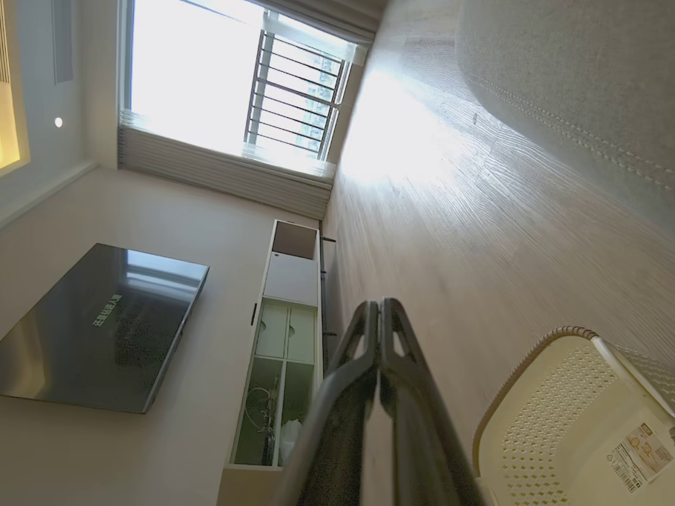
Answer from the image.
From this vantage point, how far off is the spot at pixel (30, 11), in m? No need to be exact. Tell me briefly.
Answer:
The camera is separated from the spot at pixel (30, 11) by 2.4 metres.
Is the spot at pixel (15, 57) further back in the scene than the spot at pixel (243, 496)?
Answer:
yes
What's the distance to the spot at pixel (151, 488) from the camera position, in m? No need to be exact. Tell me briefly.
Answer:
Seen from the camera, the spot at pixel (151, 488) lies at a depth of 1.5 metres.
